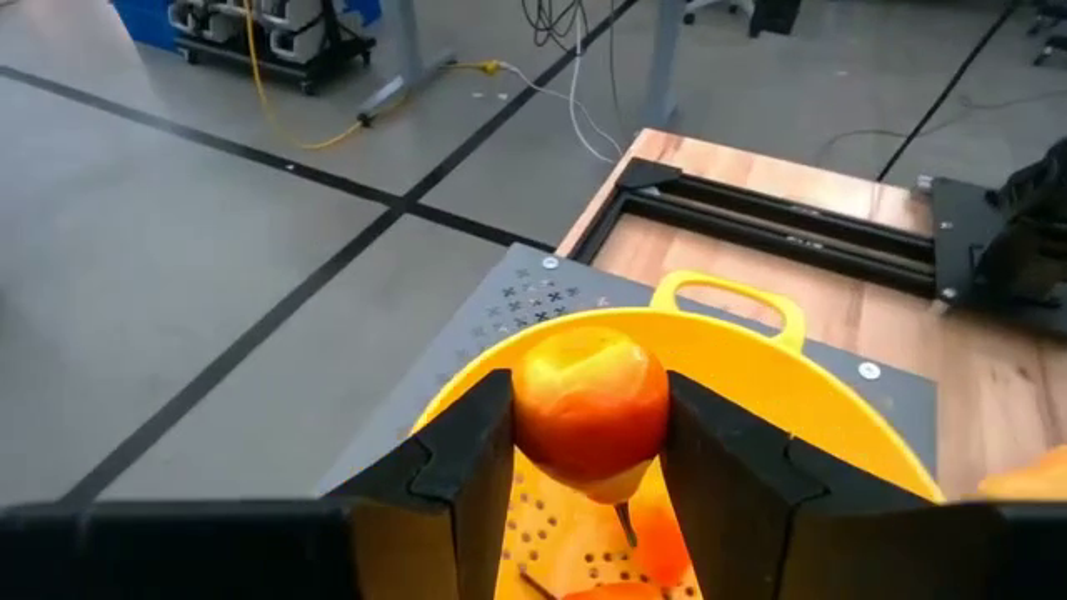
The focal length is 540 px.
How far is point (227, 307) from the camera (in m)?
1.64
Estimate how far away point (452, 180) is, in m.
2.09
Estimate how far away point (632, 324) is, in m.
0.19
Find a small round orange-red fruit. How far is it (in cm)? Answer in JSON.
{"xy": [587, 400], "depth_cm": 8.6}
